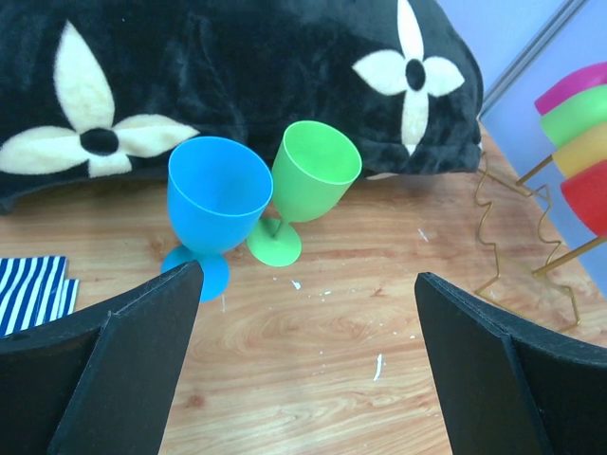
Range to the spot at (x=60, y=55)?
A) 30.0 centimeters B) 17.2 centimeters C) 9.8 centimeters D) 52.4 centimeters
A) 30.0 centimeters
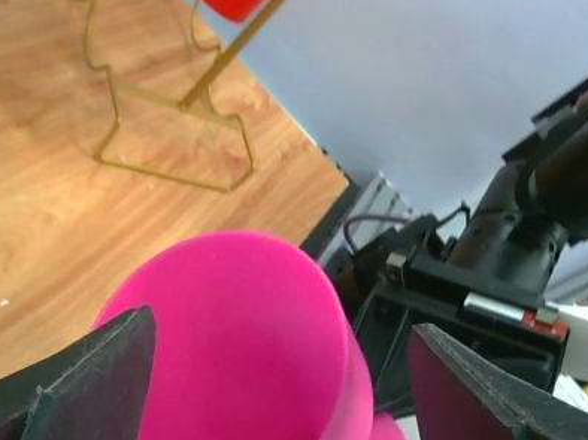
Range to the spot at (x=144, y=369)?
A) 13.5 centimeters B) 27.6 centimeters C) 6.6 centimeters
A) 13.5 centimeters
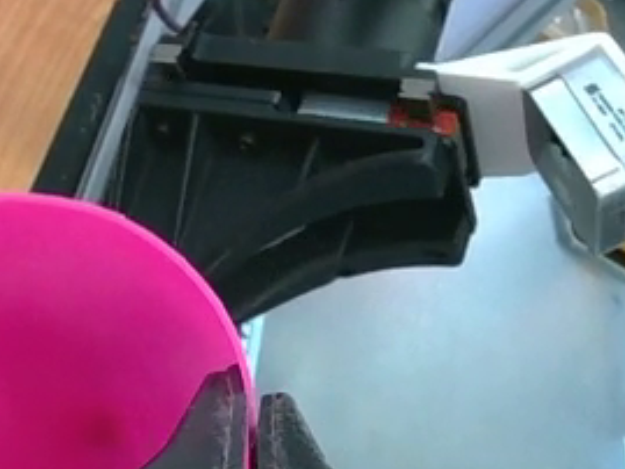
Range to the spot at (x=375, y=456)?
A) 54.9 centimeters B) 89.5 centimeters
A) 54.9 centimeters
